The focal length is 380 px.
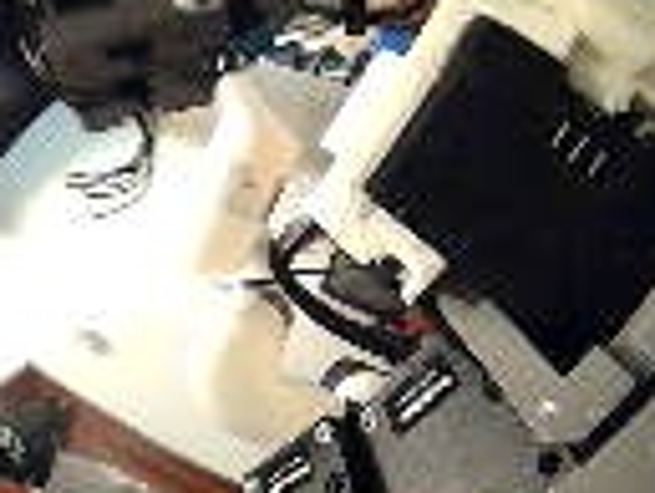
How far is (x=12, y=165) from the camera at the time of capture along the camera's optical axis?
220.0 cm

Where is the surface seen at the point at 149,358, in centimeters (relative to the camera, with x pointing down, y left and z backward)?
(58.5, 84.5, -175.7)

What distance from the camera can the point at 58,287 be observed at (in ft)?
5.924

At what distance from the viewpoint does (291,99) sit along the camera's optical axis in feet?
8.555

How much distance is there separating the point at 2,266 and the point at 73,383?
886 millimetres

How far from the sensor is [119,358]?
168.6cm

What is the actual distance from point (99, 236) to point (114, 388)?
105.4 centimetres

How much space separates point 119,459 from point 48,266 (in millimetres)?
1229

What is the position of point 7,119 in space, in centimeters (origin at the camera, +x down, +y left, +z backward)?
(-102.2, 267.7, -237.4)

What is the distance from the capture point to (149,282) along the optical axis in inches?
81.40

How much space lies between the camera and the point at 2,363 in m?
1.298

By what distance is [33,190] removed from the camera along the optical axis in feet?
7.092

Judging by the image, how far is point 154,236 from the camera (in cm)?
231.0

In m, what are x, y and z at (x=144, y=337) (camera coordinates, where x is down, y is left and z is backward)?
(0.501, 0.907, -1.820)

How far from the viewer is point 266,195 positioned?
0.372 m
